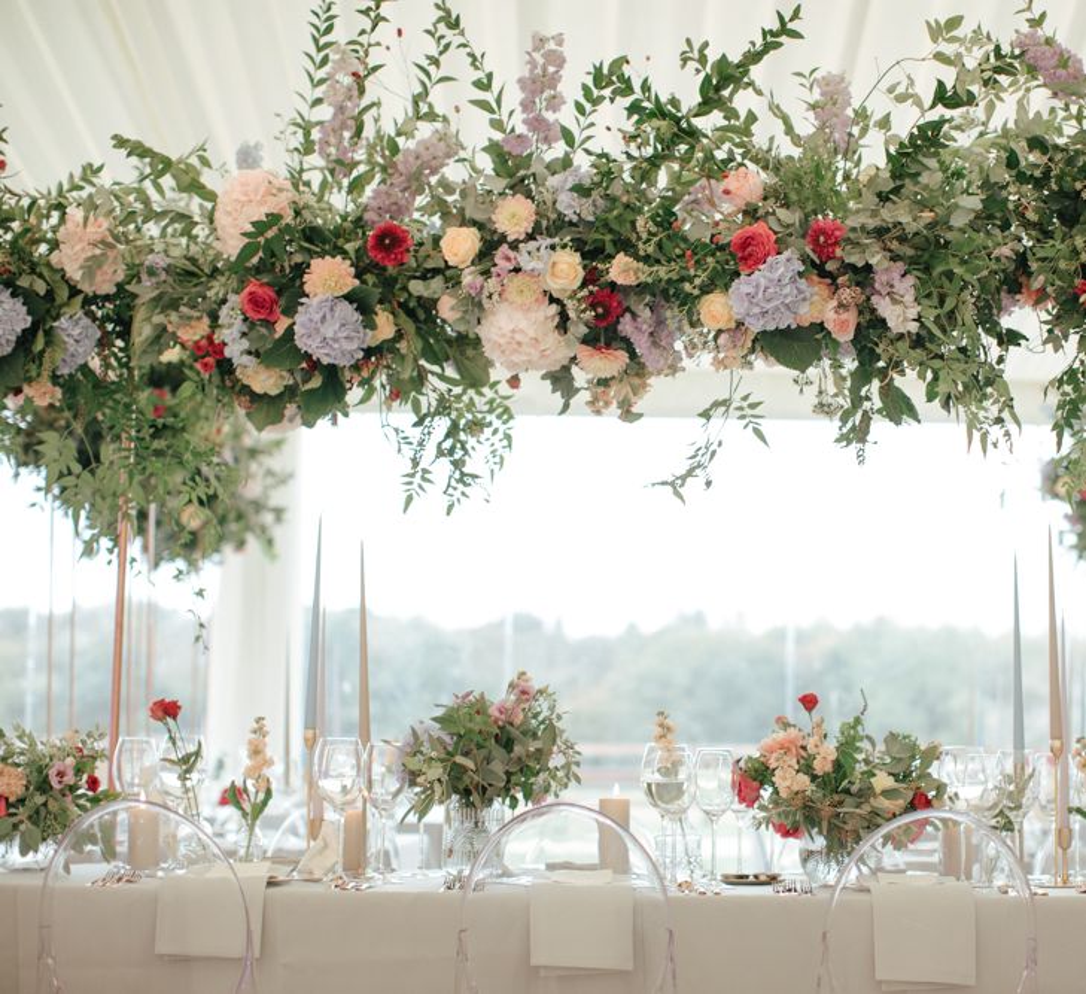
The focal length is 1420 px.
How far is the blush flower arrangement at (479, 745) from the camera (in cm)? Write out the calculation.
Edges: (408, 811), (579, 752)
Actual size ≈ 36.1 cm
Size in the image = √((579 − 408)² + (811 − 752)²) = 181 px
Distance = focal length × actual size ÷ size in the image = 1420 × 36.1 ÷ 181 = 283.2 cm
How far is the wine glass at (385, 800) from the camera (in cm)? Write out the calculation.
Edges: (384, 741), (384, 877)
Actual size ≈ 27.7 cm
Size in the image = 877 − 741 = 136 px
Distance = focal length × actual size ÷ size in the image = 1420 × 27.7 ÷ 136 = 289.2 cm
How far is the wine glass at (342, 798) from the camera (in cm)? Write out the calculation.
Edges: (340, 737), (340, 880)
Actual size ≈ 28.2 cm
Size in the image = 880 − 737 = 143 px
Distance = focal length × actual size ÷ size in the image = 1420 × 28.2 ÷ 143 = 280.0 cm
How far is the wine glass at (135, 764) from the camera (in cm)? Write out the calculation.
Edges: (136, 736), (136, 798)
Actual size ≈ 13.0 cm
Size in the image = 798 − 736 = 62 px
Distance = focal length × actual size ÷ size in the image = 1420 × 13.0 ÷ 62 = 297.7 cm
